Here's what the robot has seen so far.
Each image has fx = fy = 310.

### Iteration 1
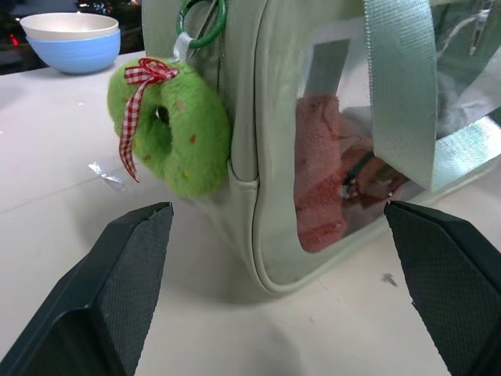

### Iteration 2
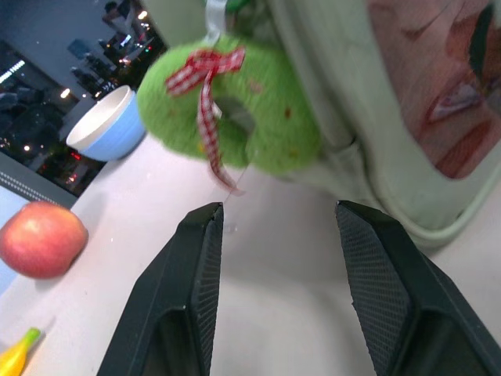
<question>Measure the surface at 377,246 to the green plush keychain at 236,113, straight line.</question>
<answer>6.5cm</answer>
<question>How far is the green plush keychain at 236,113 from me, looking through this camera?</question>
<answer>11.0cm</answer>
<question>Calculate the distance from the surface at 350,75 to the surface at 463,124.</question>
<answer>5.7cm</answer>
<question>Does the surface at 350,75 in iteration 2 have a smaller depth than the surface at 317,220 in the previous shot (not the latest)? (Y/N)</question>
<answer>Y</answer>
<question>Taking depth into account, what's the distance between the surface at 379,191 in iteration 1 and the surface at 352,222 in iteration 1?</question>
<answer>2.5cm</answer>
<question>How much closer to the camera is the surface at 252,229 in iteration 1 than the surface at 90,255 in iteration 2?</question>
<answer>24.1cm</answer>
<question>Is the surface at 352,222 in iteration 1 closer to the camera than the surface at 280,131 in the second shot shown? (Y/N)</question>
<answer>N</answer>
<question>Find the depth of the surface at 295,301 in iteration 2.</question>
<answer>16.0cm</answer>
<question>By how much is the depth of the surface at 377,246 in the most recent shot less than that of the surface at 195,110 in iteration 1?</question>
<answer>4.0cm</answer>
